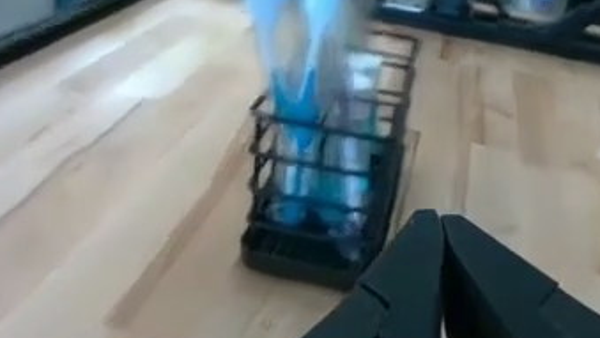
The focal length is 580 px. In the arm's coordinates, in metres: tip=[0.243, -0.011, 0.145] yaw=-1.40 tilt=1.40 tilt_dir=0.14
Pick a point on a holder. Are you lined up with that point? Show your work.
Holder: pixel (298, 252)
Going straight down, the gripper lands: below the picture
Gap right in the picture ≈ -0.037 m
Gap up in the picture ≈ 0.160 m
Picture right, in the arm's axes = (cos(yaw), sin(yaw)) = (cos(-1.40), sin(-1.40)) = (0.170, -0.985)
Picture up, in the arm's axes = (-sin(yaw), cos(yaw)) = (0.985, 0.170)
Move = gap right × picture right + gap up × picture up = -0.037 × (0.170, -0.985) + 0.160 × (0.985, 0.170) = (0.151, 0.064) m
New position = tip + move = (0.243, -0.011) + (0.151, 0.064) = (0.394, 0.053) m
Length of the move = √(0.151² + 0.064²) = 0.164 m
Lined up (within 0.02 m)? 0.164 ≥ 0.02, so no
